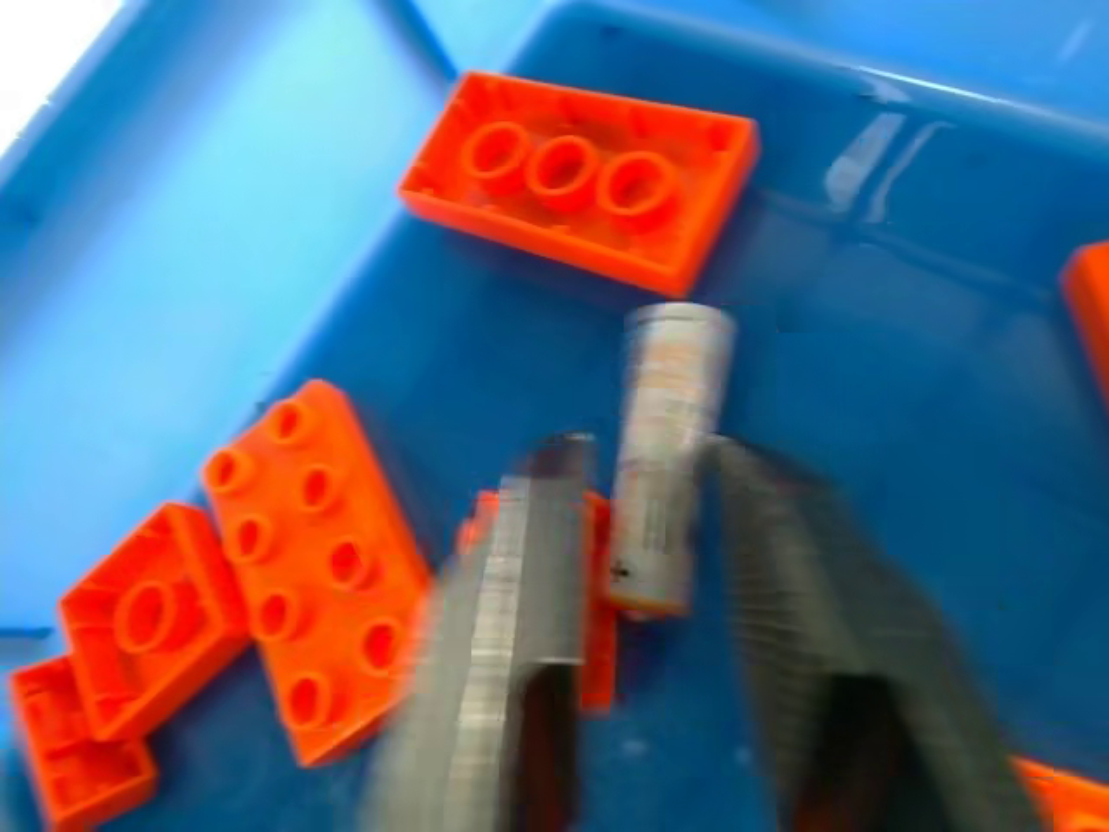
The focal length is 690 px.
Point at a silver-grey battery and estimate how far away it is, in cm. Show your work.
Pixel: (680, 342)
Edge pixels: (658, 613), (683, 304)
Apparent span = √((683 - 658)² + (613 - 304)²) = 310 px
Real span ≈ 4.7 cm
Depth = focal length × real span / apparent span = 690 × 4.7 / 310 = 10.5 cm
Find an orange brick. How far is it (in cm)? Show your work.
Pixel: (321, 550)
Edge pixels: (244, 597), (413, 538)
Apparent span = √((413 - 244)² + (597 - 538)²) = 179 px
Real span ≈ 3.1 cm
Depth = focal length × real span / apparent span = 690 × 3.1 / 179 = 11.9 cm
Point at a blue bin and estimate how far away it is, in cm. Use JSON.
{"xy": [186, 160], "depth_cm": 11.5}
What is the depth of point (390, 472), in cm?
12.4
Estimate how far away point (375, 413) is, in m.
0.131
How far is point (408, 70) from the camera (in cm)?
13.8
